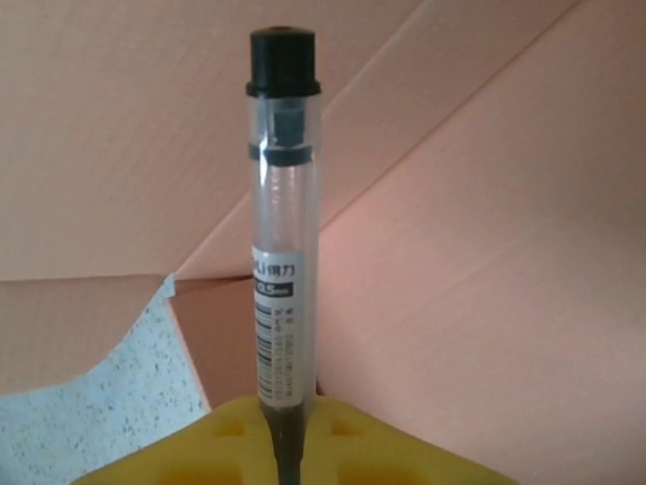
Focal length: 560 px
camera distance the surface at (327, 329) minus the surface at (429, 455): 0.11m
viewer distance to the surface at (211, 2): 0.09m
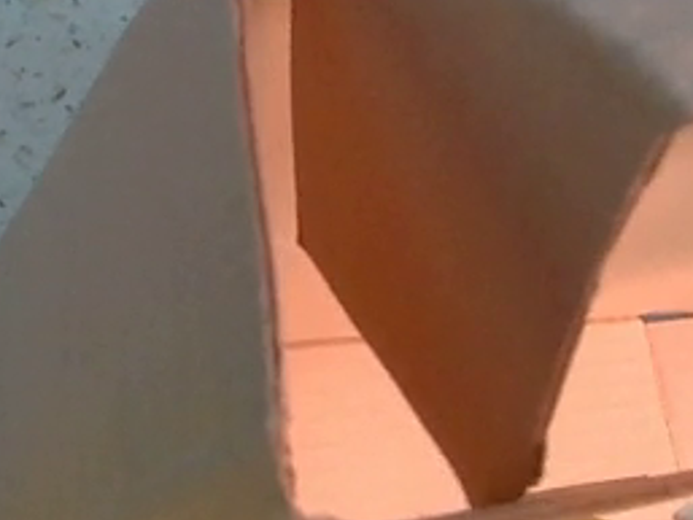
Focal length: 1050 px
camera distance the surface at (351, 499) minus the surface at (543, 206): 0.09m
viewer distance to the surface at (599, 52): 0.06m
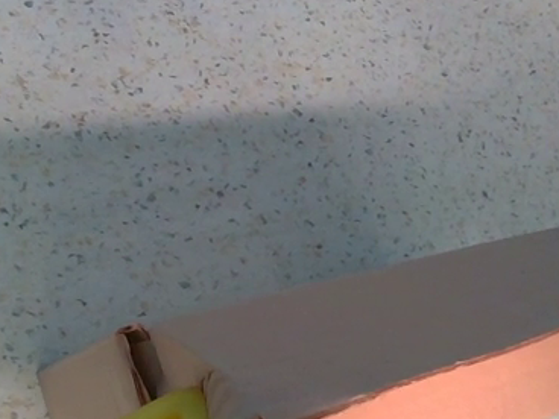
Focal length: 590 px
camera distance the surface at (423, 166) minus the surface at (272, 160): 0.04m
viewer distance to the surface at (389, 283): 0.14m
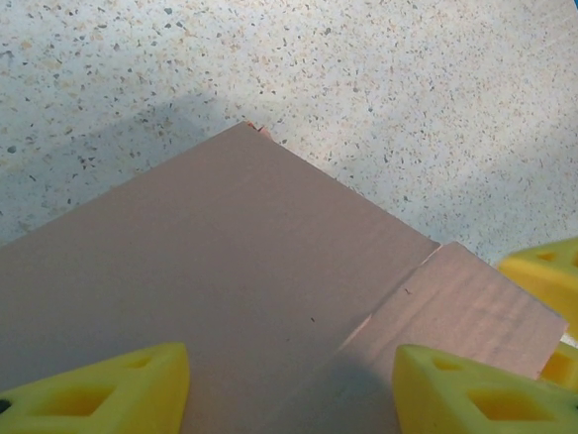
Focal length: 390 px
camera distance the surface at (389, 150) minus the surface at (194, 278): 0.16m
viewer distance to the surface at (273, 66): 0.24m
